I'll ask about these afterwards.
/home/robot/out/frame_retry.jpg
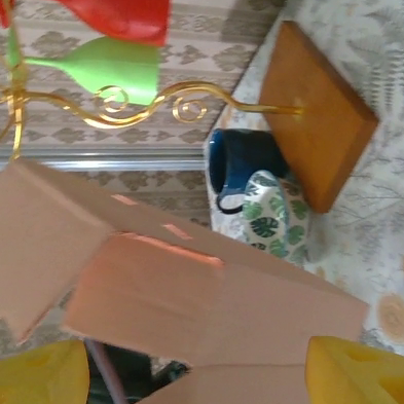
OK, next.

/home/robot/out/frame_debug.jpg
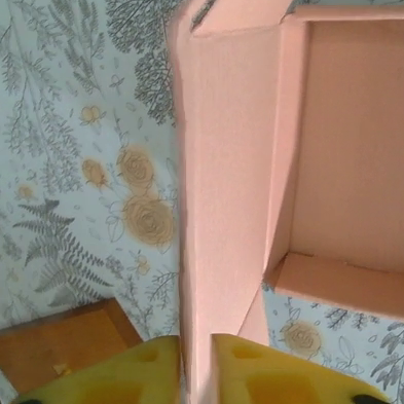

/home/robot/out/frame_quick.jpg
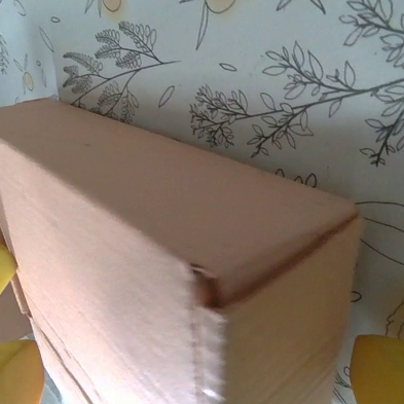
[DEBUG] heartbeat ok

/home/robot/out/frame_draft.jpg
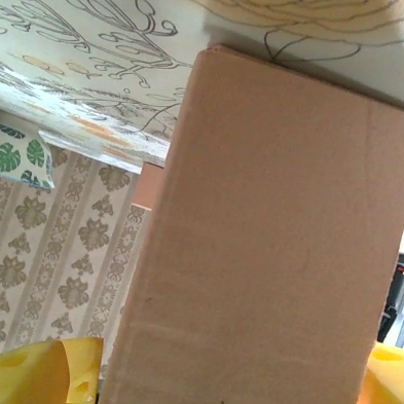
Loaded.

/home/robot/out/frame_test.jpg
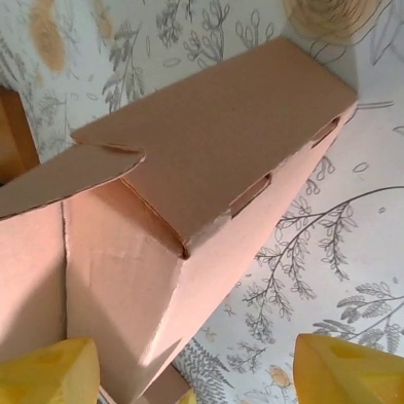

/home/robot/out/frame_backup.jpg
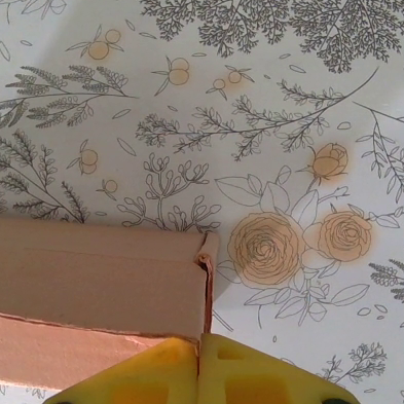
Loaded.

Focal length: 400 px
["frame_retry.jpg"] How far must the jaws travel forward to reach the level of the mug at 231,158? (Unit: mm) 401 mm
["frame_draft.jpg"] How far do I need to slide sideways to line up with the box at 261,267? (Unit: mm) 10 mm right
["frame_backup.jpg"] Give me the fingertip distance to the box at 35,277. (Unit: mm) 59 mm
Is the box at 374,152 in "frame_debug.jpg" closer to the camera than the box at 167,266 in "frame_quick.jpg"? Nope
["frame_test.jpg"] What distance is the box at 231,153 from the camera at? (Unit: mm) 111 mm
